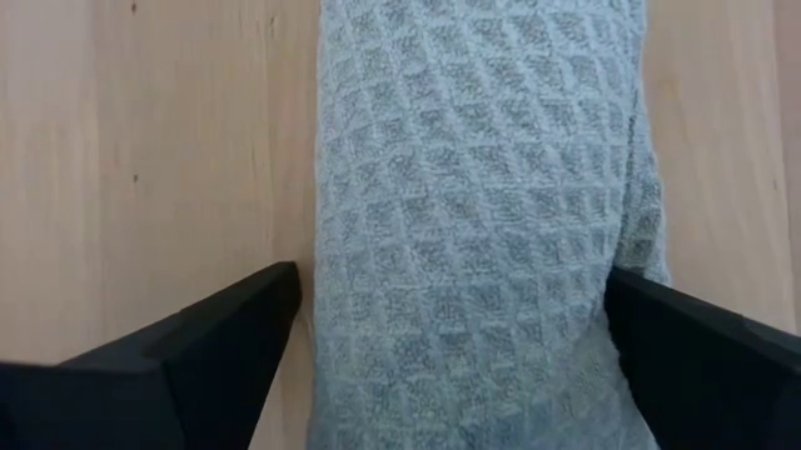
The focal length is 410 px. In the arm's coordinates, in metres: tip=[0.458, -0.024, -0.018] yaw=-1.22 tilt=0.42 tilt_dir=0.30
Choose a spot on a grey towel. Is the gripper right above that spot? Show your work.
Grey towel: at (491, 191)
Where the gripper would land: (439, 295)
Error right in the picture ≈ 0.005 m
Error up in the picture ≈ 0.023 m
Picture right, in the arm's axes = (cos(yaw), sin(yaw)) = (cos(-1.22), sin(-1.22)) = (0.344, -0.939)
Picture up, in the arm's axes = (-sin(yaw), cos(yaw)) = (0.939, 0.344)
Move = error right × picture right + error up × picture up = 0.005 × (0.344, -0.939) + 0.023 × (0.939, 0.344) = (0.023, 0.003) m
New position = tip + move = (0.458, -0.024) + (0.023, 0.003) = (0.481, -0.021) m
Length of the move = √(0.023² + 0.003²) = 0.023 m
Lined up (within 0.02 m)? 0.023 ≥ 0.02, so no
